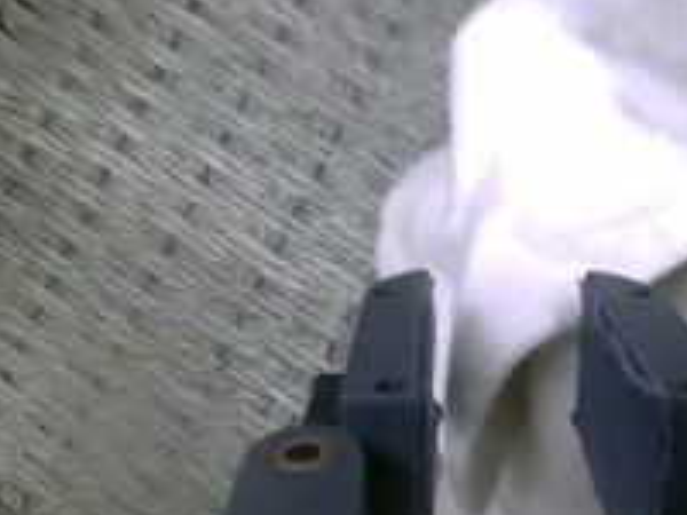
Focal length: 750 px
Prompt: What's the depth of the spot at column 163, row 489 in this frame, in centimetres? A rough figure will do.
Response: 19 centimetres

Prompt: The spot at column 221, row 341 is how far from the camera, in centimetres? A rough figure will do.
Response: 19 centimetres

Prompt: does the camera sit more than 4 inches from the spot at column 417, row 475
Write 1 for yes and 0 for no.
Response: 0

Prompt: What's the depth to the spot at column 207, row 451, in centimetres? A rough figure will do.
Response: 19 centimetres

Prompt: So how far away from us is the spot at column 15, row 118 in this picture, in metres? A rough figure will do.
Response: 0.23 metres

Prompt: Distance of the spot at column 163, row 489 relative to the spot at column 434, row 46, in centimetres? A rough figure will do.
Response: 13 centimetres

